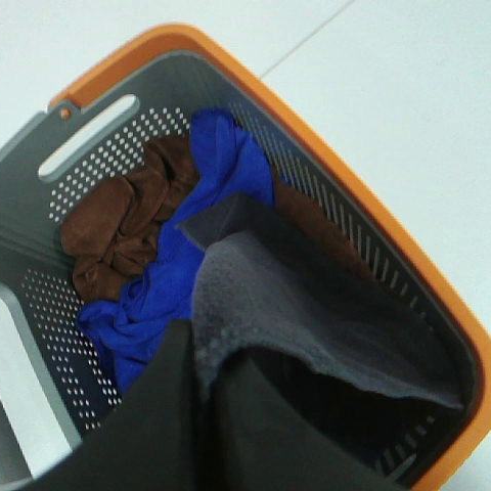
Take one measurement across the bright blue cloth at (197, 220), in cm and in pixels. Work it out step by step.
Actual size ≈ 26.2 cm
Edge pixels: (109, 375), (248, 133)
Size in the image = sqrt((248 - 109)^2 + (375 - 133)^2) = 279 px
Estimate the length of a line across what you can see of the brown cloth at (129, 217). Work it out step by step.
Actual size ≈ 17.6 cm
Edge pixels: (72, 277), (190, 154)
Size in the image = sqrt((190 - 72)^2 + (277 - 154)^2) = 170 px
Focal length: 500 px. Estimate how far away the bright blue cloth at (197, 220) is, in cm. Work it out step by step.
Distance from the camera = focal length * actual size / size in the image = 500 * 26.2 / 279 = 47.0 cm
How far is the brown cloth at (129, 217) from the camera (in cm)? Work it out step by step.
Distance from the camera = focal length * actual size / size in the image = 500 * 17.6 / 170 = 51.8 cm
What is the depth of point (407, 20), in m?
0.557
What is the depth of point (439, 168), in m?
0.504
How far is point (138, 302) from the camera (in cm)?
48.9
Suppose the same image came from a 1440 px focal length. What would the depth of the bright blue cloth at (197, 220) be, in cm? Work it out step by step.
Distance from the camera = focal length * actual size / size in the image = 1440 * 26.2 / 279 = 135.2 cm
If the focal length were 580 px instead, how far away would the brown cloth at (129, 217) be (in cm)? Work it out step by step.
Distance from the camera = focal length * actual size / size in the image = 580 * 17.6 / 170 = 60.0 cm
